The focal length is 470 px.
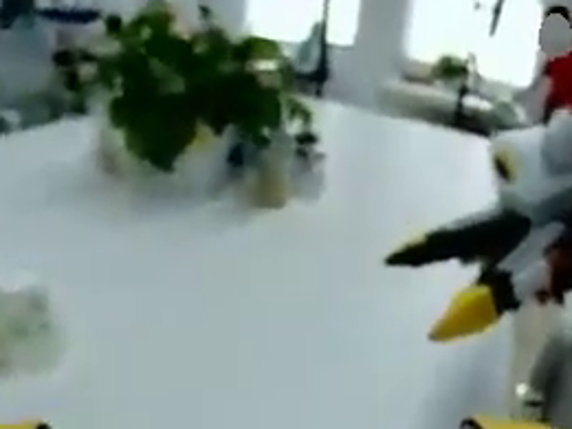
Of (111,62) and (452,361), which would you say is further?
(111,62)

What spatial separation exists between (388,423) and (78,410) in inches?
10.34

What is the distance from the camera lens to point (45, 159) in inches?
35.26

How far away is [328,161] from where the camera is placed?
3.619ft

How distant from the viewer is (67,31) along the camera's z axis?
498.7 cm

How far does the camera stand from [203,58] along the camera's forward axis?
0.692 meters

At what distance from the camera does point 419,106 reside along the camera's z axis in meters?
3.191

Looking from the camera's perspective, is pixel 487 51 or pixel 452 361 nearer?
pixel 452 361

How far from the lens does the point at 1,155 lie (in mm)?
890

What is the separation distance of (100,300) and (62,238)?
0.166 meters

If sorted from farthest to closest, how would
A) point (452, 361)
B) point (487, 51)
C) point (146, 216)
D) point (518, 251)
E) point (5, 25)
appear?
point (487, 51), point (5, 25), point (146, 216), point (452, 361), point (518, 251)

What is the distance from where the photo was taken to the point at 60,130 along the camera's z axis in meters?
1.117

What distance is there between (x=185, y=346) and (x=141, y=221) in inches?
11.58

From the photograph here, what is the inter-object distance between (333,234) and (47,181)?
52.3 cm

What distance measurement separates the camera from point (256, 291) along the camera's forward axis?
54.3 cm

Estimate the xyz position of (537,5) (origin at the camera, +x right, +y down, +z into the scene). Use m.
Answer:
(2.892, -2.351, 4.370)

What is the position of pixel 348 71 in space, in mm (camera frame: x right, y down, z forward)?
(777, -1725, 5464)

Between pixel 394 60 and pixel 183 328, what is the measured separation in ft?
17.454

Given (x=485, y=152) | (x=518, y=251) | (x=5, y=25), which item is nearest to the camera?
(x=518, y=251)

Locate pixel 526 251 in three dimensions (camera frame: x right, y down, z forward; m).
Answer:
(0.174, 0.026, 0.306)

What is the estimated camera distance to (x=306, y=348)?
1.500 feet

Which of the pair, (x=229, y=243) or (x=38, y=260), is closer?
(x=38, y=260)

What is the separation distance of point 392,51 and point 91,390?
17.917 ft
